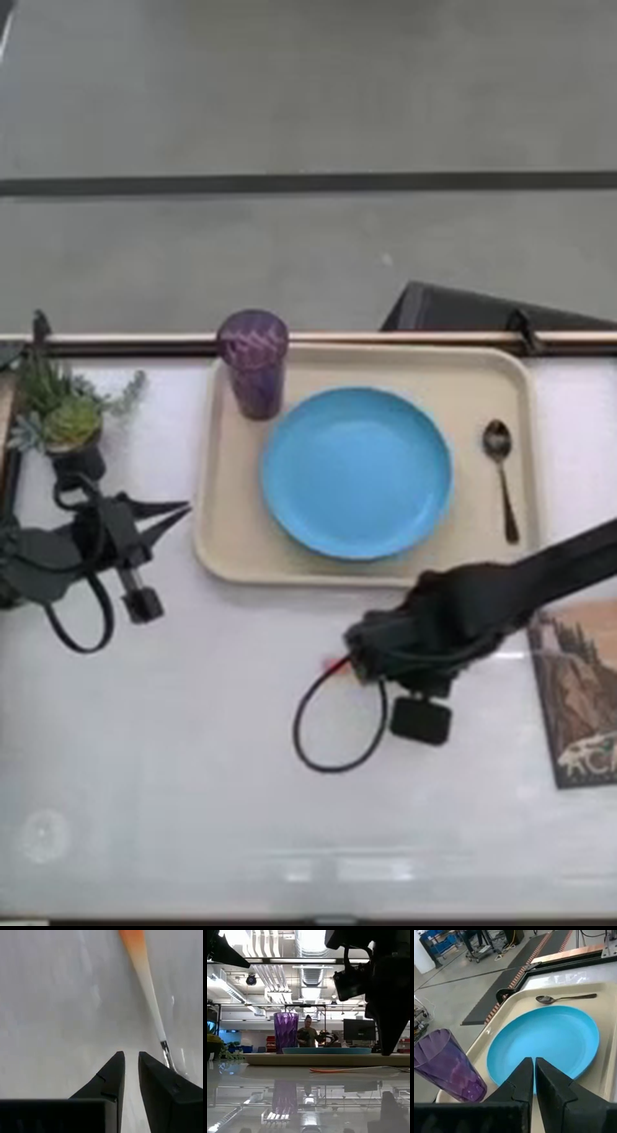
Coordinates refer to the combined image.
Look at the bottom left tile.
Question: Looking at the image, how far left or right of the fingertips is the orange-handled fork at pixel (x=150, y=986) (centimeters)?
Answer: 1.2 cm right

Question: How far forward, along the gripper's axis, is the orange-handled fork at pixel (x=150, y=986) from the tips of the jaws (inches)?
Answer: ~1.3 in

